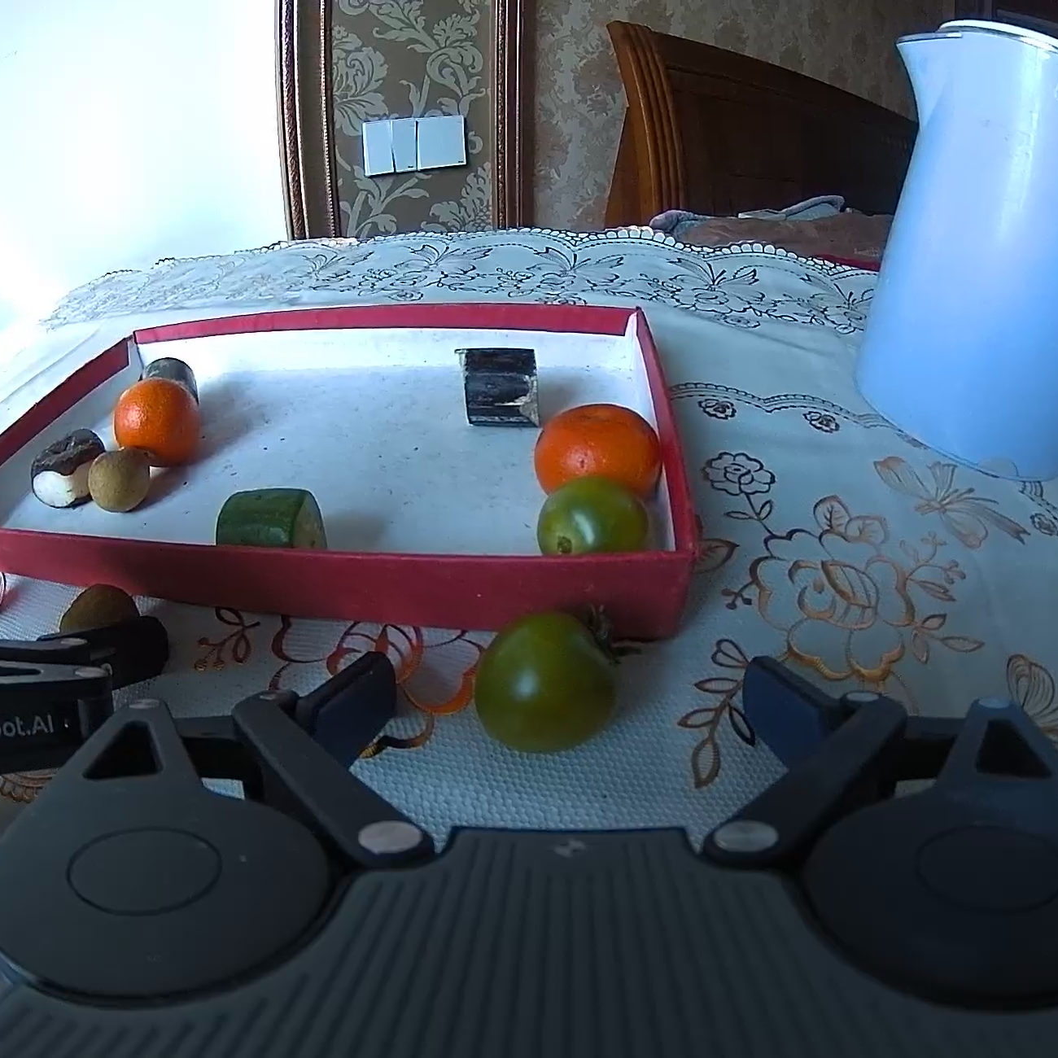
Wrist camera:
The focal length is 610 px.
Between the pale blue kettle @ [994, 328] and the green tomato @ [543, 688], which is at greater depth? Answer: The pale blue kettle.
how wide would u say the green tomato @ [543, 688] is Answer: 1.3 inches.
